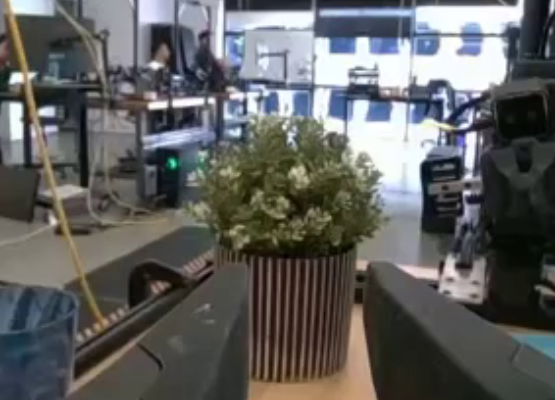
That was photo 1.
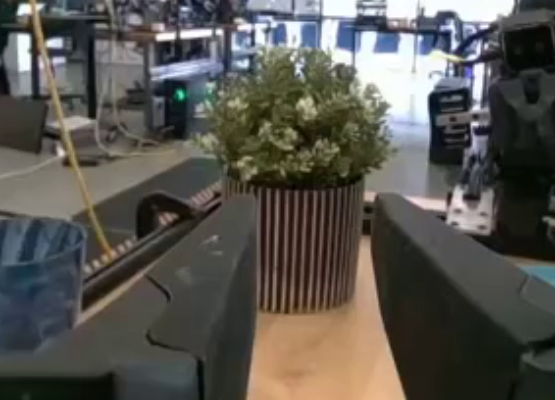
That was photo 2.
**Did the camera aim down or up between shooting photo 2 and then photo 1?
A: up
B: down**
A

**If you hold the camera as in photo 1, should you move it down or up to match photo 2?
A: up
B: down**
B

